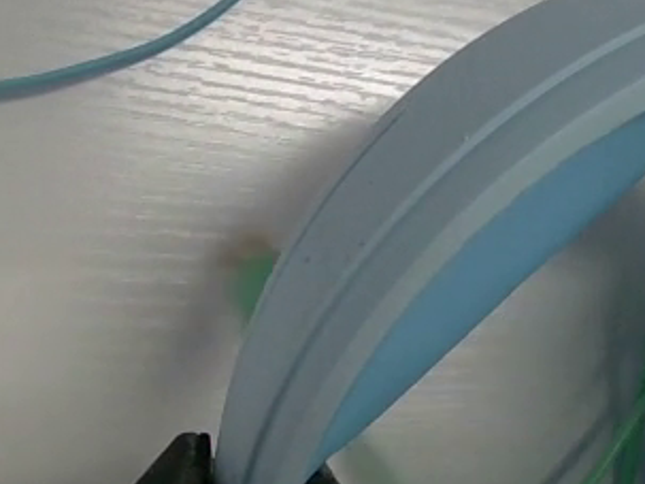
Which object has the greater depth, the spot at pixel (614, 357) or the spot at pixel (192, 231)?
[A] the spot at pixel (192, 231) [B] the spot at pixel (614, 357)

B

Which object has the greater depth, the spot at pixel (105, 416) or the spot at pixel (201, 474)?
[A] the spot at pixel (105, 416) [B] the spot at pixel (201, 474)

A

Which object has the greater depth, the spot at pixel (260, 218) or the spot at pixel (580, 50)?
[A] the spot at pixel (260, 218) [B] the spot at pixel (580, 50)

A

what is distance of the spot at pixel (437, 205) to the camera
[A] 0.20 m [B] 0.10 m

B

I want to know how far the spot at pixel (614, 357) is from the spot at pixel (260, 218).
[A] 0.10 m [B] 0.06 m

A

